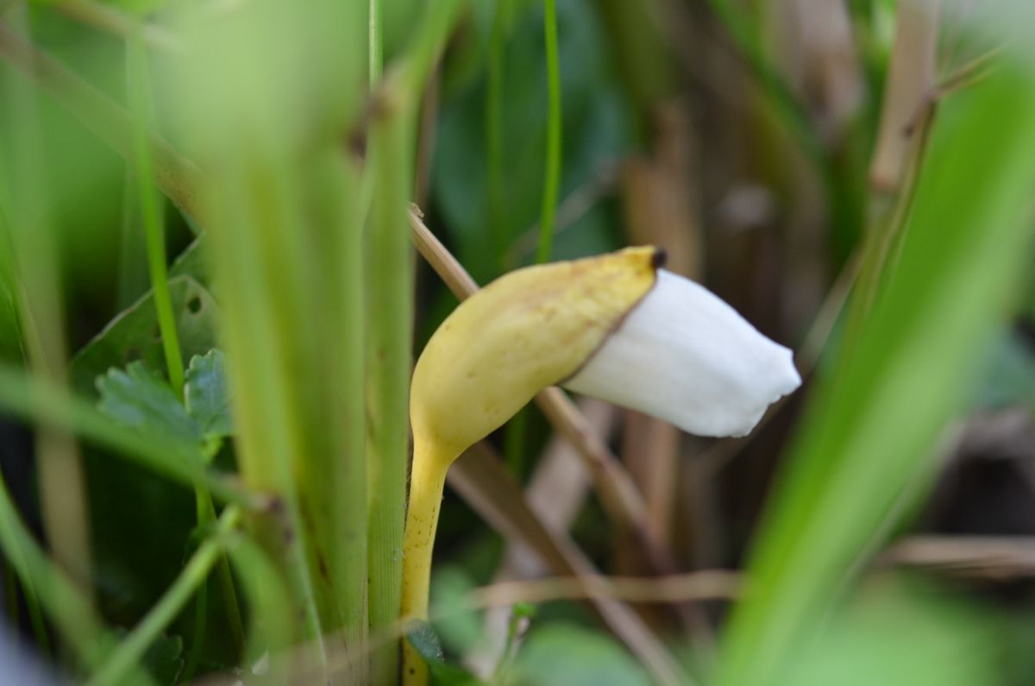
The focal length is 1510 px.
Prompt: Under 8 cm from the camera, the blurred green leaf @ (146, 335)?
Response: No

